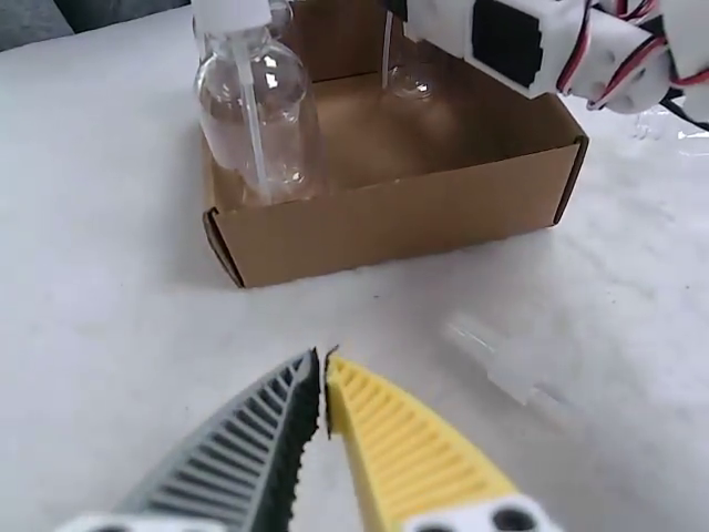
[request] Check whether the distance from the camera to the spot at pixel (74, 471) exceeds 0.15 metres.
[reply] Yes.
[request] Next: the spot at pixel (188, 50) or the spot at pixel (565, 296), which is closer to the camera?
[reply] Of the spot at pixel (188, 50) and the spot at pixel (565, 296), nearest the camera position is the spot at pixel (565, 296).
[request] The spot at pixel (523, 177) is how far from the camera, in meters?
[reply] Relative to the camera, the spot at pixel (523, 177) sits at a depth of 0.222 metres.
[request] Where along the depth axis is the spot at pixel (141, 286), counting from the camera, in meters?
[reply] The spot at pixel (141, 286) lies at roughly 0.255 metres from the camera.
